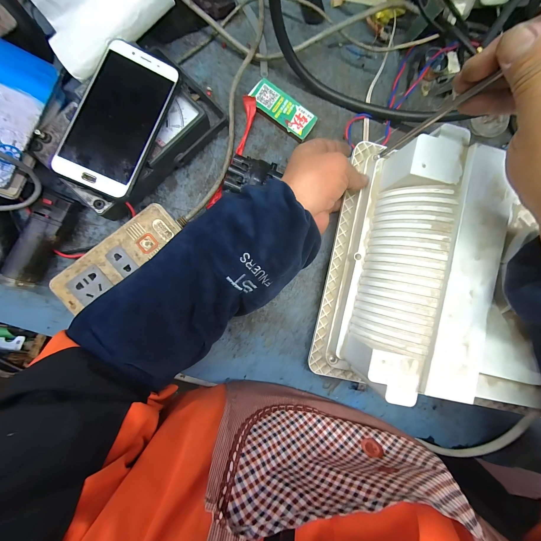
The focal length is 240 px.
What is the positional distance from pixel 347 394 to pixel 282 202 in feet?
0.881

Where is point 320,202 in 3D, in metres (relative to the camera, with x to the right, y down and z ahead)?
(0.046, -0.063, 0.219)

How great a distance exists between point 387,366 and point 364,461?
0.077m

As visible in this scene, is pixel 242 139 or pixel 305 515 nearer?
pixel 305 515

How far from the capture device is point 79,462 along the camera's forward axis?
13.7 cm

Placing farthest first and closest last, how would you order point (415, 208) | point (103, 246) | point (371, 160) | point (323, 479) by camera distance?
point (371, 160) > point (103, 246) > point (415, 208) > point (323, 479)

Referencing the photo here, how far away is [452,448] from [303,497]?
31.1 centimetres

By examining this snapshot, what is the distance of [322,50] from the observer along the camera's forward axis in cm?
32.5

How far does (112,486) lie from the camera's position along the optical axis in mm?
147

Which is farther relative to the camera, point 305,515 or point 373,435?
point 373,435

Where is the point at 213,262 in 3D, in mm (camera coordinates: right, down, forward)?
(-48, -6, 195)

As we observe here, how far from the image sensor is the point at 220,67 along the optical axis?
1.028ft

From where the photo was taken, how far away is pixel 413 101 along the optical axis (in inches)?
13.07

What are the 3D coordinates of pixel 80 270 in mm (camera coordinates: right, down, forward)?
(-207, 0, 256)

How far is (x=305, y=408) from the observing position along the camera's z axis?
22.3 cm

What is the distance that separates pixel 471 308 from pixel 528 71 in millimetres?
172

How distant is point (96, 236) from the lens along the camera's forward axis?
0.957 feet

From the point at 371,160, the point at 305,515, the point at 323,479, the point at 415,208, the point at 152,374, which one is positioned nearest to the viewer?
the point at 305,515

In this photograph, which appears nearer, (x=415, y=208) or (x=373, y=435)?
(x=373, y=435)

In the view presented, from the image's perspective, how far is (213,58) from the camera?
0.312 m

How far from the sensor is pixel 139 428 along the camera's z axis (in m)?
0.181

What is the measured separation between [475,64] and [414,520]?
30.6 cm

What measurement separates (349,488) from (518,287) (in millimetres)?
198
